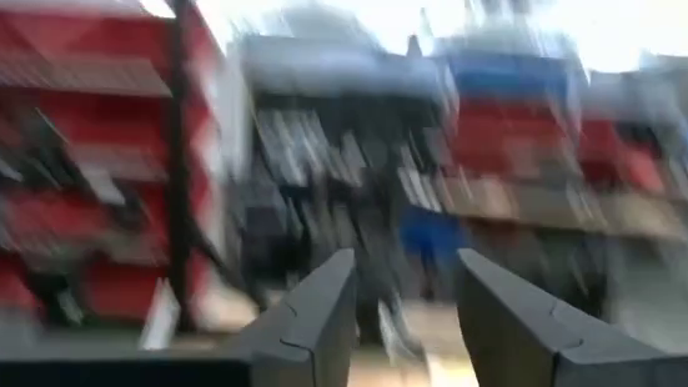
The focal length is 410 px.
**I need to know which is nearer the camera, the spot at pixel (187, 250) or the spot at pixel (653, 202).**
the spot at pixel (187, 250)

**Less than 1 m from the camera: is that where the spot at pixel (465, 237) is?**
no

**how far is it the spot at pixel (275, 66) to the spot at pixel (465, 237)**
2.12 m

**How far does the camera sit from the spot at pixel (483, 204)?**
3.03 m

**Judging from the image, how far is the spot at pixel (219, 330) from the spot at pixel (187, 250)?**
0.19 m

